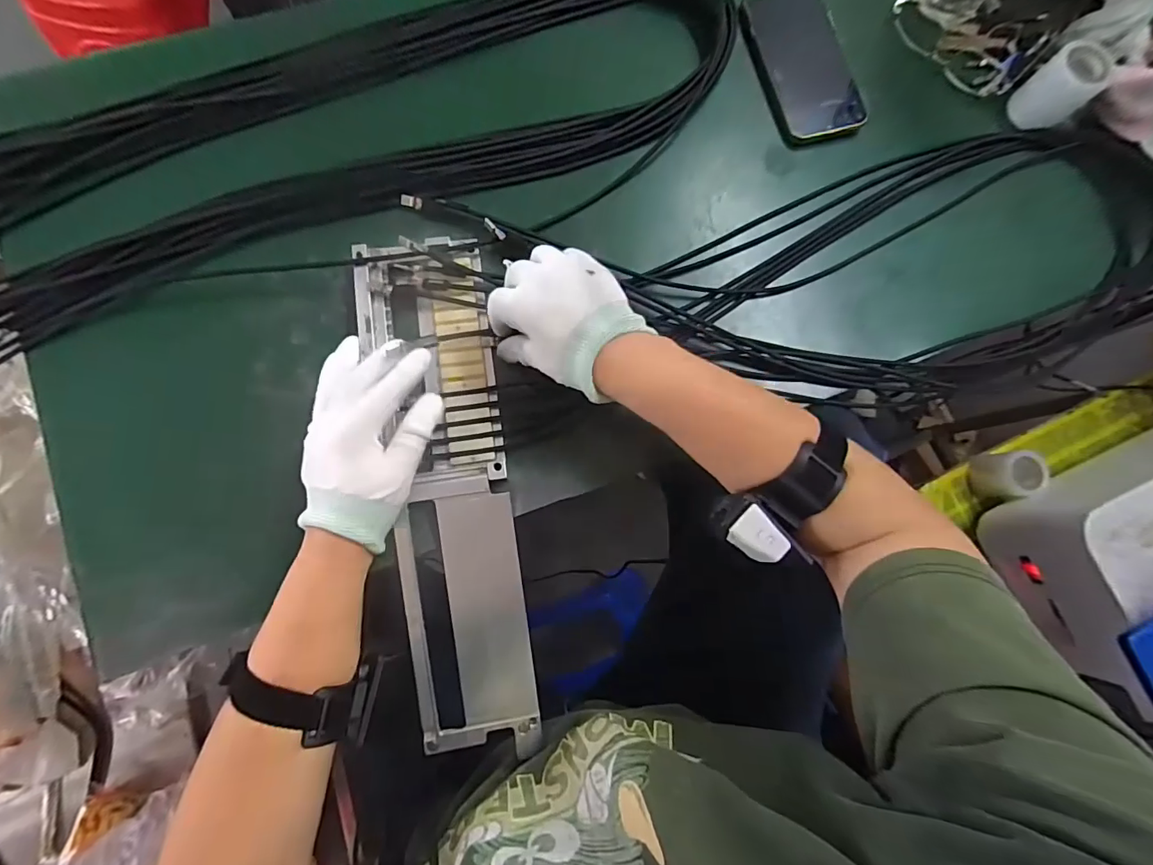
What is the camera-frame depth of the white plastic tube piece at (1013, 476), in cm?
57.4
